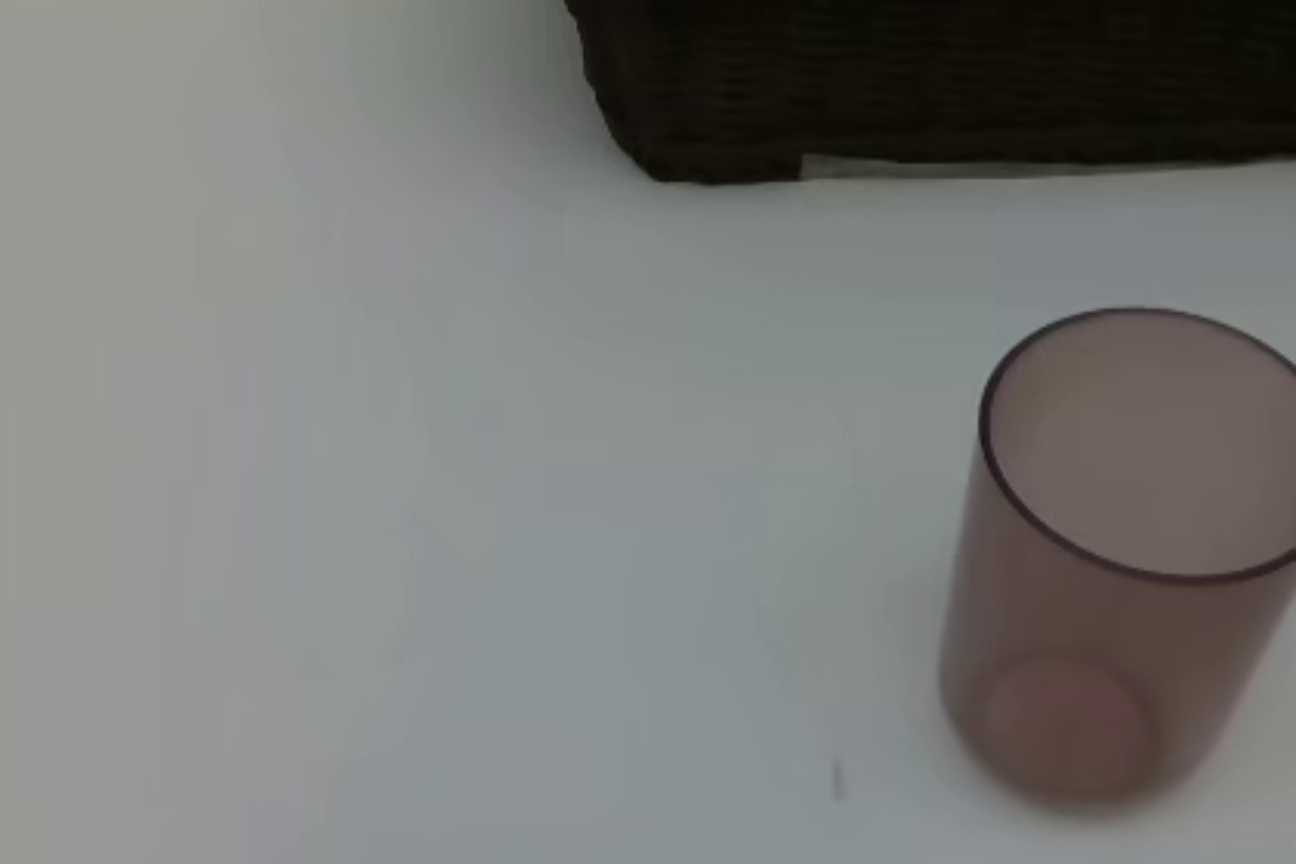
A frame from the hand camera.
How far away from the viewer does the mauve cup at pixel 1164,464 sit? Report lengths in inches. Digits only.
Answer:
15.3
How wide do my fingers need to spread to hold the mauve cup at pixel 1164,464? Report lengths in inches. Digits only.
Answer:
2.5
